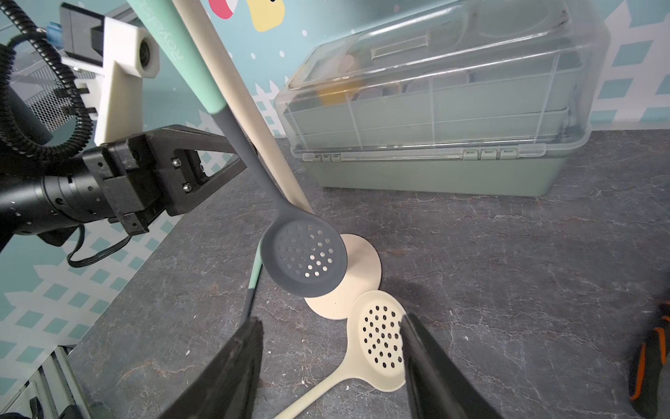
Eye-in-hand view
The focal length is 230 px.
sensor-to-pixel (421, 57) distance: 302 mm
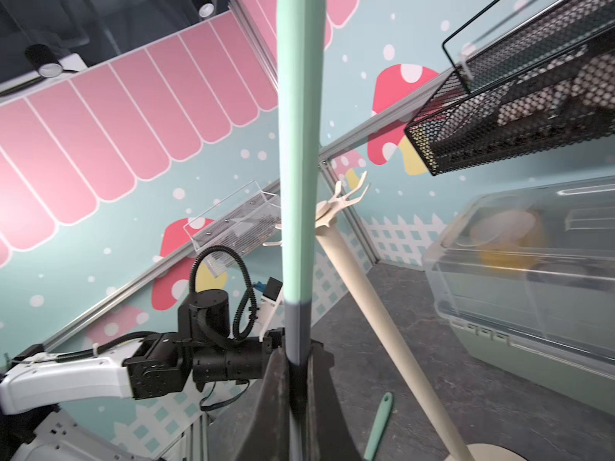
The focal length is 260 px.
sensor-to-pixel (270, 305) distance: 422 mm
